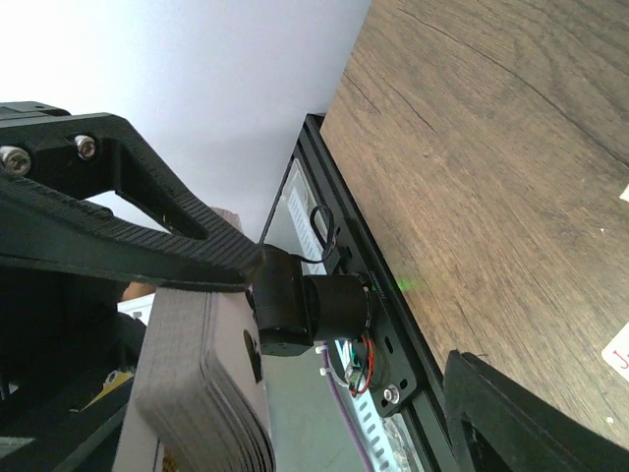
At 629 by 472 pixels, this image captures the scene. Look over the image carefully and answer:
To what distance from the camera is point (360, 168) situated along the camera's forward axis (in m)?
0.416

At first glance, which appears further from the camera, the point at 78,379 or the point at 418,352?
the point at 418,352

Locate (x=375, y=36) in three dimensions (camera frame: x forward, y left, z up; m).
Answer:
(0.401, -0.067, 0.210)

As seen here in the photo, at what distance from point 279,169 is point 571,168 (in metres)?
0.468

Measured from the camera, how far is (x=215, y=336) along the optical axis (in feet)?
0.246

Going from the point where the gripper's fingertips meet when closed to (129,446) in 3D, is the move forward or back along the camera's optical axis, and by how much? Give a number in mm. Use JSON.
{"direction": "back", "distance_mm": 32}

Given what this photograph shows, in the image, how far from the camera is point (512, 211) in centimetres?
24.3

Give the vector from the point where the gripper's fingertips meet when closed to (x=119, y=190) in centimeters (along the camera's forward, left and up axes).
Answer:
(2.8, 6.4, 4.9)

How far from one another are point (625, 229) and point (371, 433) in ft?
0.922

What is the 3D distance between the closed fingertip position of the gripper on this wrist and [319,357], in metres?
0.395

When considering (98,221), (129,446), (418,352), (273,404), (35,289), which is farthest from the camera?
(273,404)

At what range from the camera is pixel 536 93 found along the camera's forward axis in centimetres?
23.3

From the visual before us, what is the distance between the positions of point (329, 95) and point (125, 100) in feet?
0.896

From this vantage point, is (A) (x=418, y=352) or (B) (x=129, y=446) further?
(A) (x=418, y=352)

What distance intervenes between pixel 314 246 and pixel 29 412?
0.395m

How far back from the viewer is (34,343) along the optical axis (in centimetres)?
13.6

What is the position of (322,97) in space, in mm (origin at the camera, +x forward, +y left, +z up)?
(550, -15, 198)

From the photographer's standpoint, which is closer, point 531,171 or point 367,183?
point 531,171

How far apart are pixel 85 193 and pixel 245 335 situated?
68mm

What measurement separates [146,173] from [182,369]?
0.226ft

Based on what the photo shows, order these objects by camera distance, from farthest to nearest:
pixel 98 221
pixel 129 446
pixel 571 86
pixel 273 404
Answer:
pixel 273 404, pixel 571 86, pixel 98 221, pixel 129 446

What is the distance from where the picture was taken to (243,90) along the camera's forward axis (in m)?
0.513

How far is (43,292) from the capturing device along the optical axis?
0.441ft

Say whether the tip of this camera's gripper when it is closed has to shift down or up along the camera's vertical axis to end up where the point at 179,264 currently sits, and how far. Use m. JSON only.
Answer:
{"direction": "up", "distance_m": 0.028}

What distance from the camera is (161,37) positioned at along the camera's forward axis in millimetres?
440

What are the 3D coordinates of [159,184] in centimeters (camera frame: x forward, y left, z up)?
(11.2, 4.5, 1.5)

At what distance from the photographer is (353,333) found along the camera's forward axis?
354 millimetres
